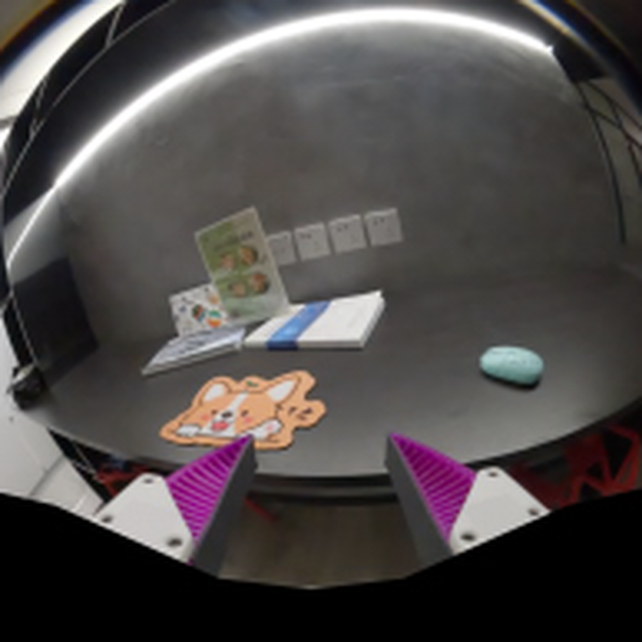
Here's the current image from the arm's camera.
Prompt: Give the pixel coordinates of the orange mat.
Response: (246, 415)

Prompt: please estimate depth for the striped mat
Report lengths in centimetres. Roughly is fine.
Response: Striped mat not visible.

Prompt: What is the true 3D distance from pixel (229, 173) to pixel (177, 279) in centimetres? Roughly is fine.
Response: Approximately 41 centimetres.

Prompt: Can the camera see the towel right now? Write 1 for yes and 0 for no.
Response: 0

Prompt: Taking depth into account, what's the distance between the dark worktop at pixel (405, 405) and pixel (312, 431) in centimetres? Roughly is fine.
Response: Approximately 13 centimetres.

